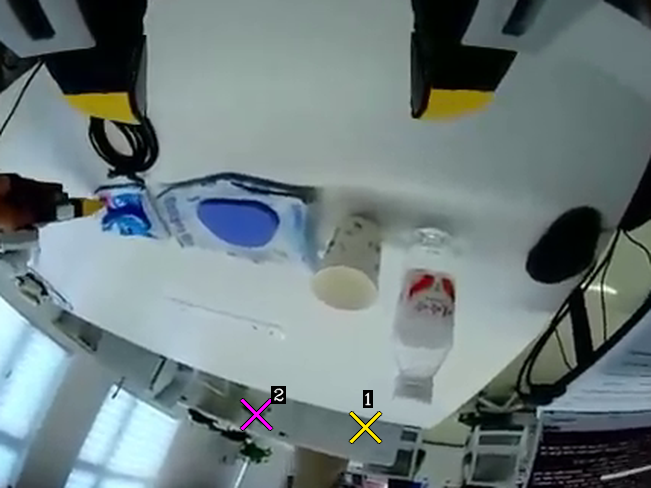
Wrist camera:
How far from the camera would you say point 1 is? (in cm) 105.3cm
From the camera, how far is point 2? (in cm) 398.1cm
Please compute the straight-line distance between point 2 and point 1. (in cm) 355.8cm
